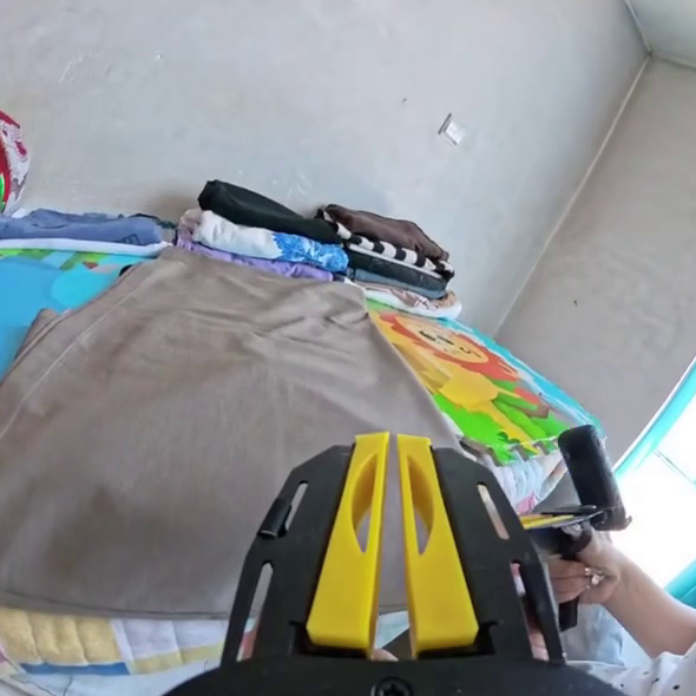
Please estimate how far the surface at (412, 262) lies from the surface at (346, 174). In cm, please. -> 50.3
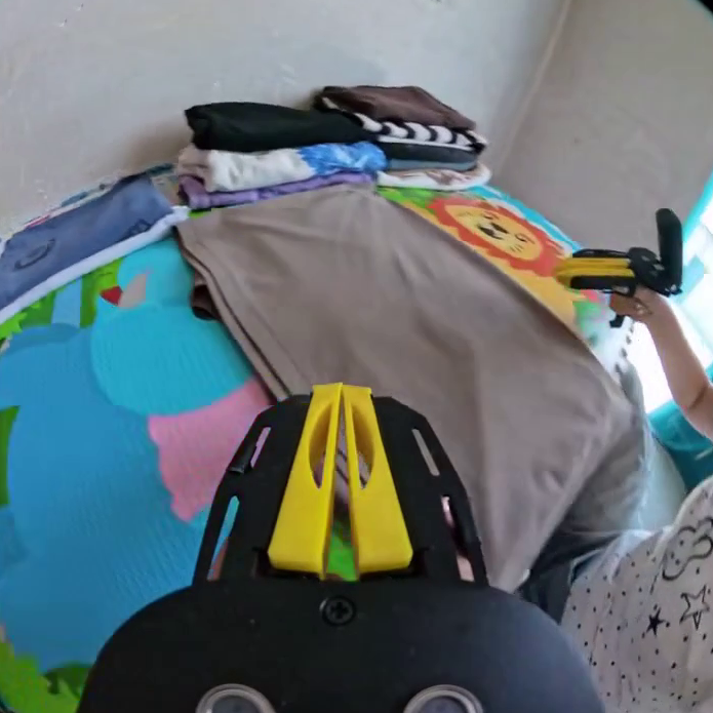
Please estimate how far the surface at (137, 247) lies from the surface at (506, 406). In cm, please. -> 58.8
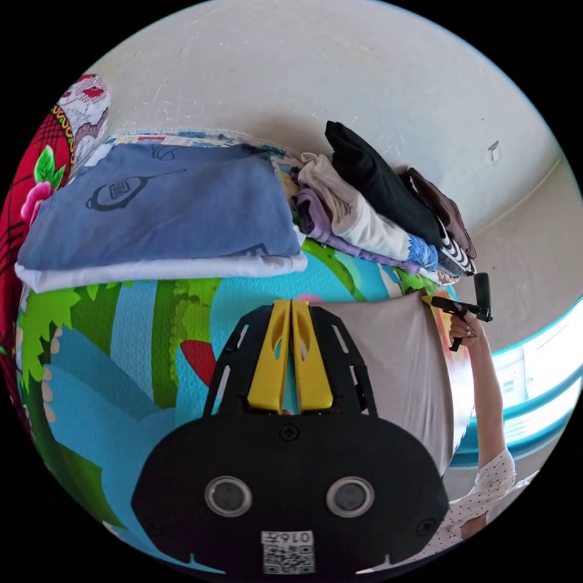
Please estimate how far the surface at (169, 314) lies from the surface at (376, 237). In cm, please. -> 34.5
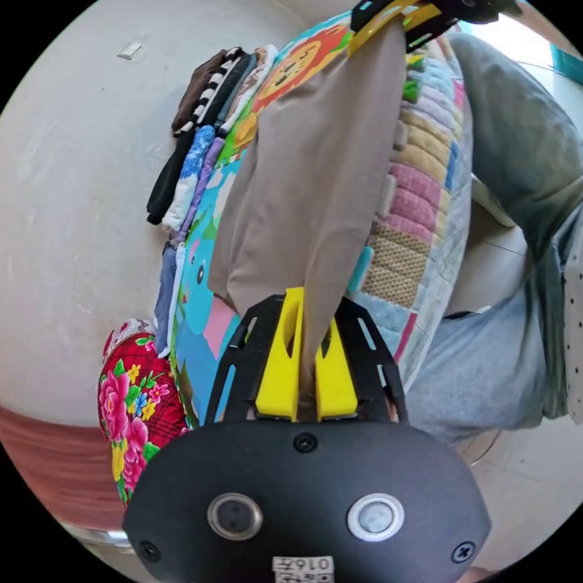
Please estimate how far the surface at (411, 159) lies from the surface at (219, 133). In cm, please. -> 77.0
